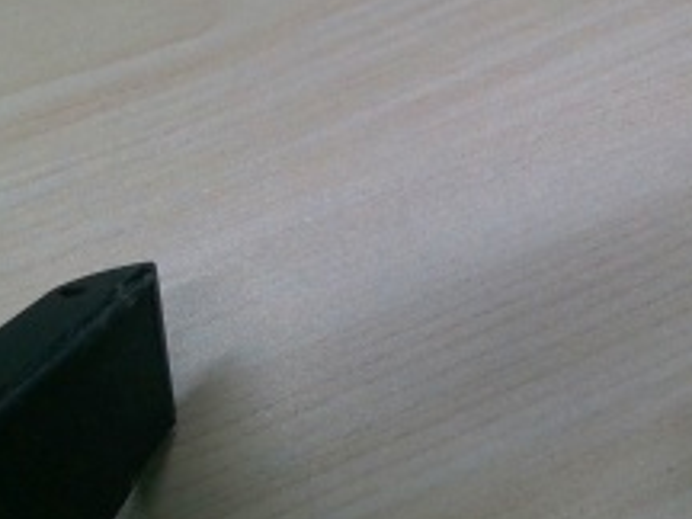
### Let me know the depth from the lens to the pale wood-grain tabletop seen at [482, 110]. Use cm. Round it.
13

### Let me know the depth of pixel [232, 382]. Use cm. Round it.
11

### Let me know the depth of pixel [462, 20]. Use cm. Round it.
13

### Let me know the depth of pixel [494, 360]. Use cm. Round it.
11

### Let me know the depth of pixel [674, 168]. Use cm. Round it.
11

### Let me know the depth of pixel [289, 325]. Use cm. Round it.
11

